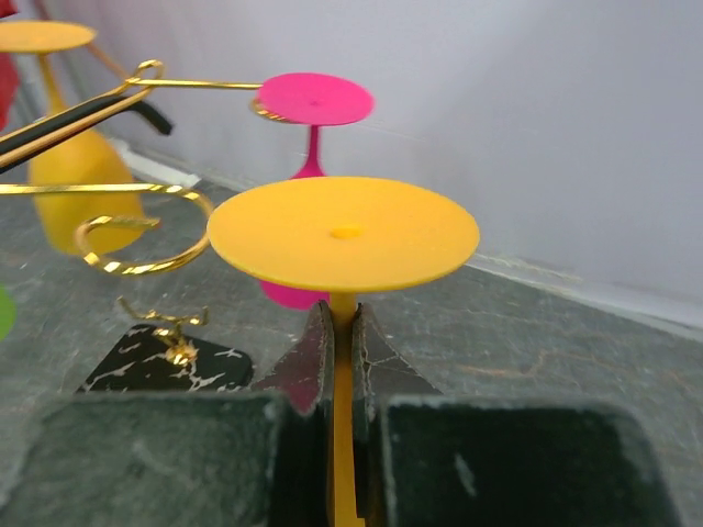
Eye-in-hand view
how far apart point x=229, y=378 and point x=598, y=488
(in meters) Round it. 0.42 meters.
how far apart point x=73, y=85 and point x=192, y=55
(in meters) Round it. 0.21 meters.
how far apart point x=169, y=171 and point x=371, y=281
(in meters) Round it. 0.65 meters.
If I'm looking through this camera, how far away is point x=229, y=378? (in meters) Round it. 0.41 meters.
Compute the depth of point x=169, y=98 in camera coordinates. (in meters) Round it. 0.63 meters.
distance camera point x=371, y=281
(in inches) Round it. 4 inches.
